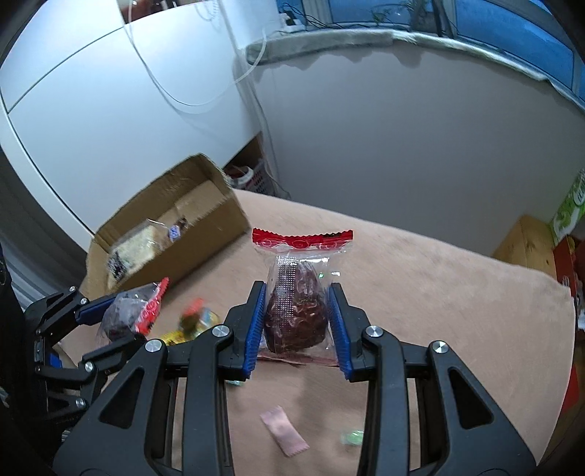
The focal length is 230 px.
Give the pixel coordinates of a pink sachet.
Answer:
(283, 435)

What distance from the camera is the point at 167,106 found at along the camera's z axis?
418mm

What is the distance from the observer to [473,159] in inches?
17.41

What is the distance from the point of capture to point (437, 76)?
347 mm

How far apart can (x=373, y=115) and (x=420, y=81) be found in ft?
0.549

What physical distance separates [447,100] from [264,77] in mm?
523

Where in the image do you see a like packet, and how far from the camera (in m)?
(298, 304), 0.093 m

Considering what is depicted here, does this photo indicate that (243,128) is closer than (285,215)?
No

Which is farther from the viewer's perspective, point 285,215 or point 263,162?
point 263,162

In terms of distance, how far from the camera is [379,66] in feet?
1.336

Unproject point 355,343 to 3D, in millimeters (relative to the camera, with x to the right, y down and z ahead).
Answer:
(22, 39, 70)

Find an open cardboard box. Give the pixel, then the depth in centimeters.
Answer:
(205, 227), 24.0 centimeters

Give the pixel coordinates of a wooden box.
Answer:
(525,245)

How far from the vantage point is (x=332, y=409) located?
14.9 centimetres

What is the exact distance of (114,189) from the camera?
37.1cm

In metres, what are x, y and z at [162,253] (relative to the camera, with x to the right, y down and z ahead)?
(-0.144, 0.023, 0.219)

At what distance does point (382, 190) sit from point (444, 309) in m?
0.581

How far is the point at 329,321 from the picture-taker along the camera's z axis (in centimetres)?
9.6

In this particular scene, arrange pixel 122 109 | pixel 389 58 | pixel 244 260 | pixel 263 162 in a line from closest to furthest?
pixel 244 260 < pixel 122 109 < pixel 389 58 < pixel 263 162

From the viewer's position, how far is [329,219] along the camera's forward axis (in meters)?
0.276

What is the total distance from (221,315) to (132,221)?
0.253m

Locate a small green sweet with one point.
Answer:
(353, 437)
